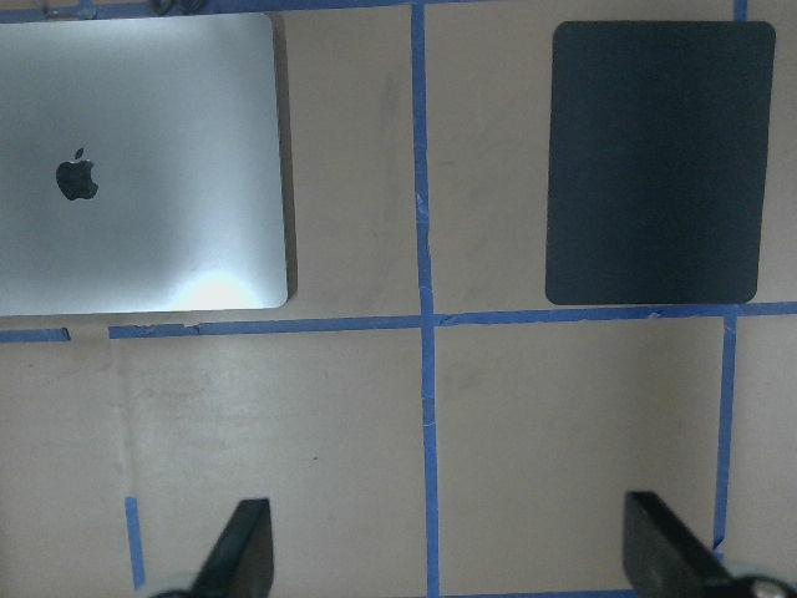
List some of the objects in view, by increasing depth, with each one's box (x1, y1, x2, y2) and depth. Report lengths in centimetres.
1. silver laptop: [0, 14, 288, 315]; 42.9 cm
2. black mouse pad: [545, 21, 775, 305]; 43.1 cm

